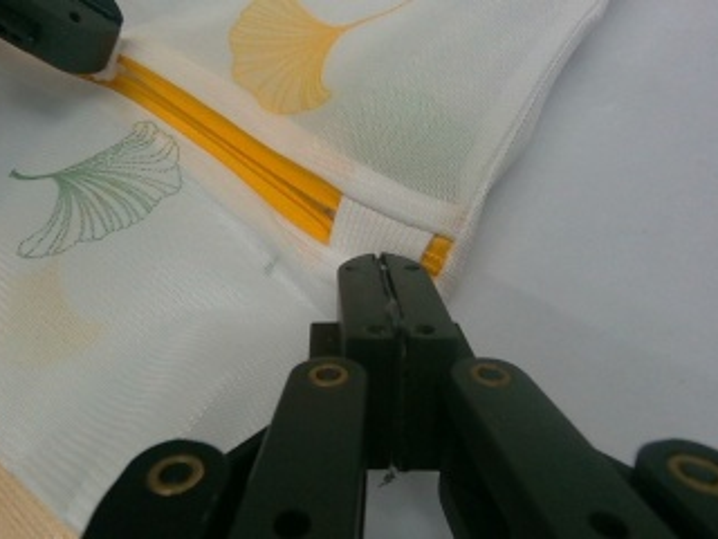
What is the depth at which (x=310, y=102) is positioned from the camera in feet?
0.437

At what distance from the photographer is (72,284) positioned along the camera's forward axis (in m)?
0.117

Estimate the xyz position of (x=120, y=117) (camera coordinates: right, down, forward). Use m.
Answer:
(-0.076, -0.048, 0.151)

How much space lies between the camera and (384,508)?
8.7 centimetres

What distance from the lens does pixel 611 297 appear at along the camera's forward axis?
0.343 ft

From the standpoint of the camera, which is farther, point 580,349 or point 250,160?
point 250,160

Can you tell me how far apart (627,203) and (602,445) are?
0.173ft

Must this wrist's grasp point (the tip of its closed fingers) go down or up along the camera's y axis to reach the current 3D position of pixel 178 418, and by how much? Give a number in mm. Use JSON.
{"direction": "down", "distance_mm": 23}

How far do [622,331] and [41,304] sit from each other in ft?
0.439

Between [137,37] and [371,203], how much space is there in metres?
0.113

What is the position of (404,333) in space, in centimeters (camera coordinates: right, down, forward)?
(0.7, 1.0, 7.4)

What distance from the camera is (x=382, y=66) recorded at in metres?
0.131

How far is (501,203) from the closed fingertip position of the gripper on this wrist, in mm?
36

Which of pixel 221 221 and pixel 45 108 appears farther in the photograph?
pixel 45 108

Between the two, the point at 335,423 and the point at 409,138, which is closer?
the point at 335,423

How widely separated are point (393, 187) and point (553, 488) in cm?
6.6

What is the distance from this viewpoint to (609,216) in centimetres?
11.1

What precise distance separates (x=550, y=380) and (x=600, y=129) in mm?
62

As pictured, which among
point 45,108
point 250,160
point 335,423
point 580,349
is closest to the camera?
point 335,423

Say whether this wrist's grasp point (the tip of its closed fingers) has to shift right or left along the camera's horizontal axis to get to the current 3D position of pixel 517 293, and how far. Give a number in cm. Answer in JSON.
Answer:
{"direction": "right", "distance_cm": 3.1}

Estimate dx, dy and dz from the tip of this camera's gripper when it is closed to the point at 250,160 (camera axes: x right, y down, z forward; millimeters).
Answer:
(-33, -35, 16)

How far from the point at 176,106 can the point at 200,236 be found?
5.6 centimetres

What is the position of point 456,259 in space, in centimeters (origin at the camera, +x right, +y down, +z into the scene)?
(1.9, -0.2, 9.7)

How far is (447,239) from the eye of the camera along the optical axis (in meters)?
0.095

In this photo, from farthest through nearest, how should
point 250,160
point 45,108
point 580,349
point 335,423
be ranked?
point 45,108
point 250,160
point 580,349
point 335,423

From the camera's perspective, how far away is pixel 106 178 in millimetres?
130

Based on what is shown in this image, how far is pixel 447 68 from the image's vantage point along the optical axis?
12.8 cm
